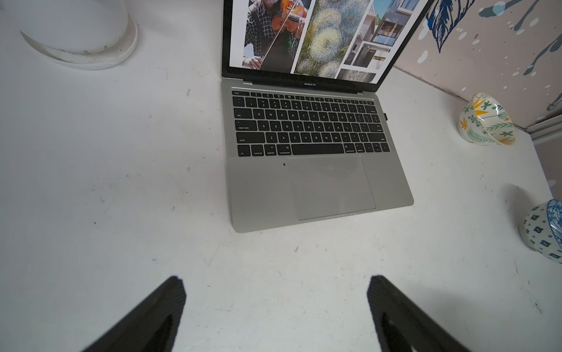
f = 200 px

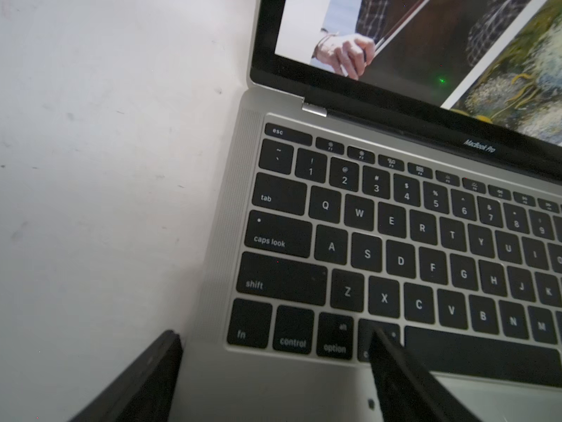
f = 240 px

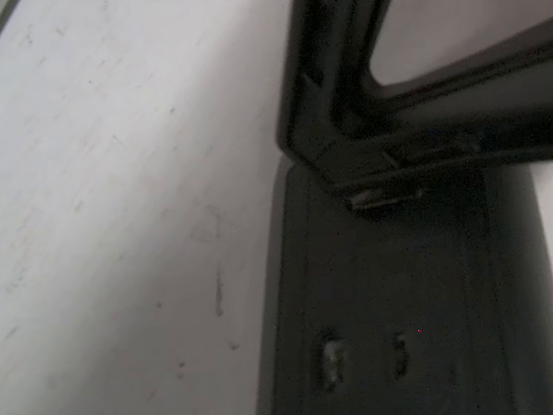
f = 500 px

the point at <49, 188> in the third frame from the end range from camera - 8 inches
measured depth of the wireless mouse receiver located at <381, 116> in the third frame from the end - 15 inches
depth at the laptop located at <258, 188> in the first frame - 11 inches
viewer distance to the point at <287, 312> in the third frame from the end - 9 inches
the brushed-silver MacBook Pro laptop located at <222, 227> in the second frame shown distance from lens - 4 inches
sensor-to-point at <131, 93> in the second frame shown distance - 5 inches
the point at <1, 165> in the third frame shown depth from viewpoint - 6 inches
